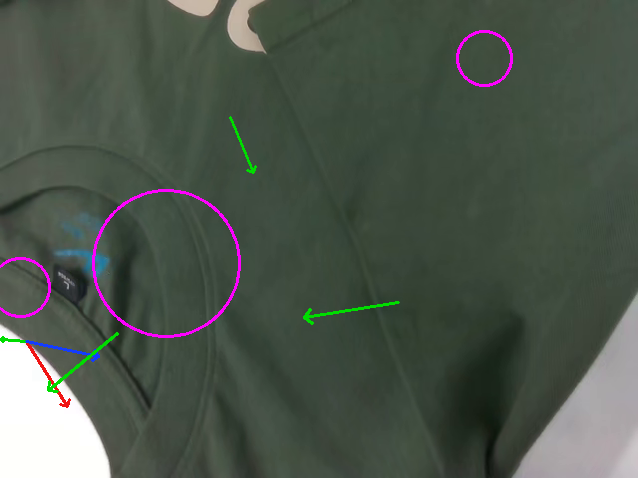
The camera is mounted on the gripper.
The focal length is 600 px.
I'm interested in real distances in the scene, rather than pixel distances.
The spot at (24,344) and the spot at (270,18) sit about 19.6 cm from each other.
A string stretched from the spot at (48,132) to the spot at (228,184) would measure 10.6 cm.
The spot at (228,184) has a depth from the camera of 27.6 cm.
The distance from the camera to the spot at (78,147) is 30.3 cm.
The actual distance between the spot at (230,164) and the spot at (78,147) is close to 8.5 cm.
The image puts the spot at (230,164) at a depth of 27.7 cm.
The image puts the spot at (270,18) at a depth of 27.3 cm.
